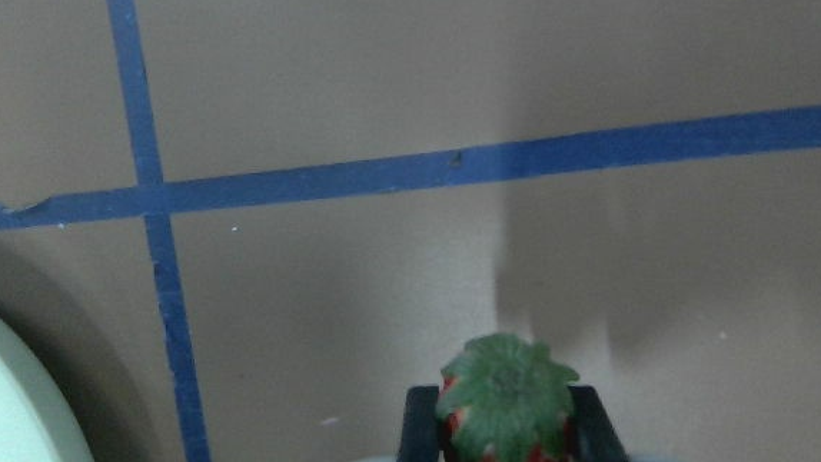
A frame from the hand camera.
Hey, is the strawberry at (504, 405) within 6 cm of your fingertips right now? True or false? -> True
